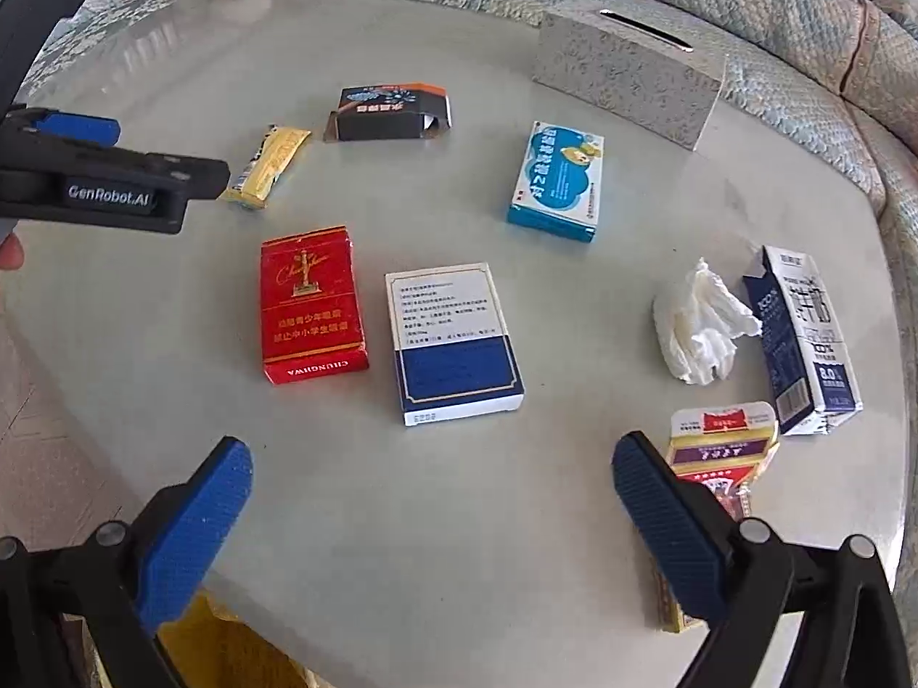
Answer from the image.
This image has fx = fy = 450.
[request] To shove the small opened pack at x=718, y=452 toward the middle of the image, which side of it do you press on, right or left?
[reply] right
[request] If the small opened pack at x=718, y=452 tows the red cigarette pack at x=311, y=305 behind it, which way is the pair heading in the image, left or right?
[reply] right
[request] If a waterline drawn on the image rose steadily from its bottom edge, which of the red cigarette pack at x=311, y=305 or the small opened pack at x=718, y=452 would it reach first?
[reply] the small opened pack
[request] To make the white-and-blue pack at x=453, y=343's bounding box enclose the red cigarette pack at x=311, y=305 as well, do you extend it on the left or right side?
[reply] left
[request] Would tapping the crumpled tissue from the right move it closer to the middle of the image?
[reply] yes
